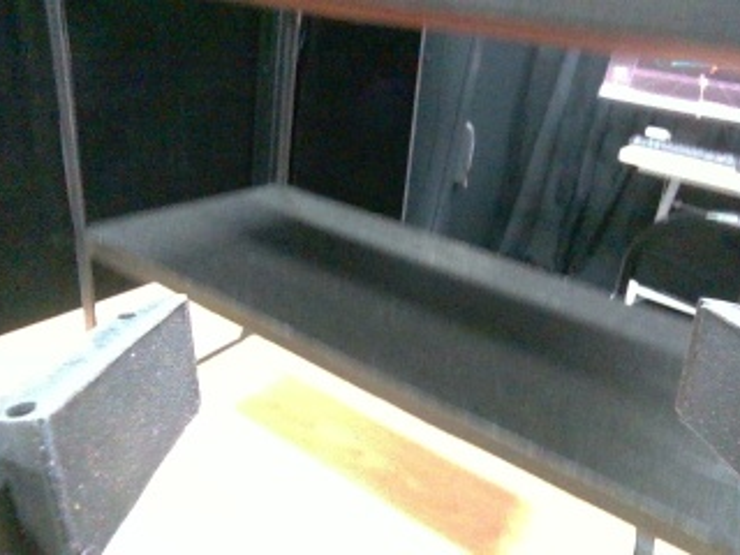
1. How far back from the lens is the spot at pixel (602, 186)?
Estimated at 2109 mm.
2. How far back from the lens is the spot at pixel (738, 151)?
Estimated at 1778 mm.
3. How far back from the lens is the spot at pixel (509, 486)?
Estimated at 273 mm.
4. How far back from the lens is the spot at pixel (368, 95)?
Estimated at 1339 mm.
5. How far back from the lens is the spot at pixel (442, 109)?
Estimated at 1633 mm.
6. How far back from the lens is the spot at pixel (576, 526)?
Estimated at 254 mm.
